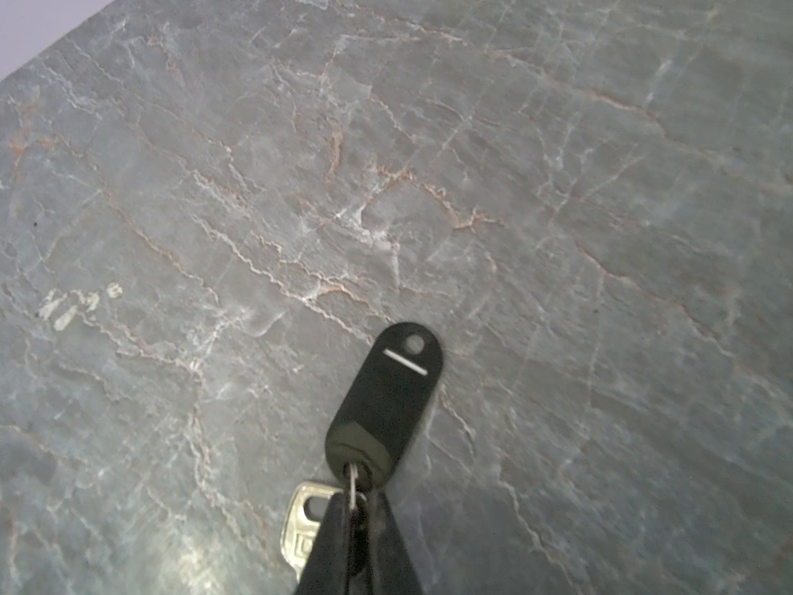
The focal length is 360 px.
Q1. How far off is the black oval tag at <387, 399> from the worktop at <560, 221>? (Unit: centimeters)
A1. 7.9 cm

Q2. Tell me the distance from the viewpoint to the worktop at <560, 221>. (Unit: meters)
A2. 0.119 m

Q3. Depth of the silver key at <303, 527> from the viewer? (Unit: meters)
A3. 0.101 m

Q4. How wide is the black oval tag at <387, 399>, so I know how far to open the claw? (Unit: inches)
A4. 0.9 in

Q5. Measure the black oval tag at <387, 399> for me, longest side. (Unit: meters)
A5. 0.043 m

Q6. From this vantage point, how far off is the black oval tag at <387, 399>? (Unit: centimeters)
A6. 10.6 cm

